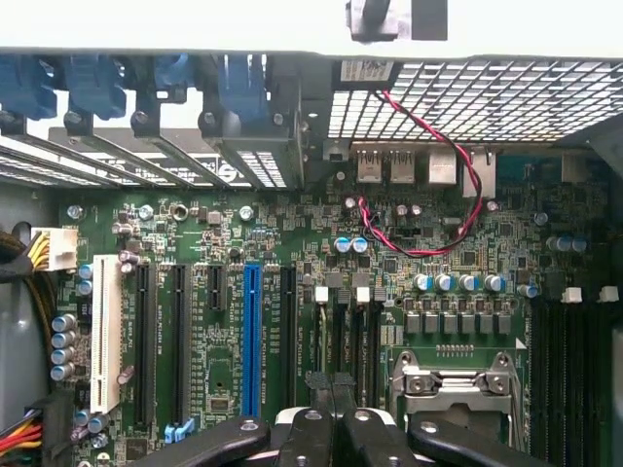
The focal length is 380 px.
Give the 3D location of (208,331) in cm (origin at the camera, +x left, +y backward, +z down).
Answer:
(5.9, -22.2, 5.4)

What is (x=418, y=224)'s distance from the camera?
22.2cm

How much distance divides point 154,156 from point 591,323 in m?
0.27

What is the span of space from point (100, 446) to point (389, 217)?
21.2cm

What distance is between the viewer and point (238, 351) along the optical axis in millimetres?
221

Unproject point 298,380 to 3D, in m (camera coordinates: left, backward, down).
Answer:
(0.007, -0.221, 0.082)

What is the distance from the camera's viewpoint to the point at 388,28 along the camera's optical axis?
0.238ft

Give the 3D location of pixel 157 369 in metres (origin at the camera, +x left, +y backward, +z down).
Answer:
(0.089, -0.221, 0.076)

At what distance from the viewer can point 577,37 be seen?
2.86 inches

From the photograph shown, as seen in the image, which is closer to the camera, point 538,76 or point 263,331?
point 538,76

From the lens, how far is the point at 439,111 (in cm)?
14.6

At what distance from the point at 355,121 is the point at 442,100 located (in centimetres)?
3.8

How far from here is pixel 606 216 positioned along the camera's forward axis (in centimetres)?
22.2

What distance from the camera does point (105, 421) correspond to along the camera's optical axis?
0.22 metres

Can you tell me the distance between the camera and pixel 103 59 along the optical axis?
10.2 centimetres

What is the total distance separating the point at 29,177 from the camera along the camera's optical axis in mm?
188

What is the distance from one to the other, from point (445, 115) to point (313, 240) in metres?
0.10

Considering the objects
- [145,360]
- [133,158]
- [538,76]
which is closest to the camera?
[538,76]

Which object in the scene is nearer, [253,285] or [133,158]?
[133,158]

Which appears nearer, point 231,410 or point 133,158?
point 133,158

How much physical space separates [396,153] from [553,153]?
0.08 metres

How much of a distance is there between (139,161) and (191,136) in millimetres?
73

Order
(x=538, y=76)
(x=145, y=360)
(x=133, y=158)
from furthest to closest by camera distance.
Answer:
(x=145, y=360) → (x=133, y=158) → (x=538, y=76)
